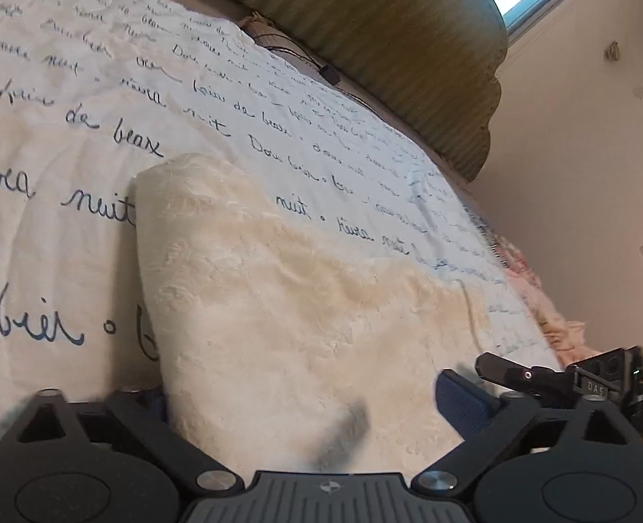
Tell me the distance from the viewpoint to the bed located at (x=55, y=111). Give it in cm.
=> It's about 16.0 cm away.
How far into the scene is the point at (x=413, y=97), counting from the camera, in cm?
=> 163.7 cm, roughly.
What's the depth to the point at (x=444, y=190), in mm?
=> Somewhere near 827 mm.
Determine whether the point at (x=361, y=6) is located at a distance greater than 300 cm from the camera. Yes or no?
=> No.
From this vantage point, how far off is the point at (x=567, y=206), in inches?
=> It's roughly 72.9 in from the lens.
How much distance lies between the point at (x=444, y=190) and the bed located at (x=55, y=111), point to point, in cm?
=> ~79.7 cm
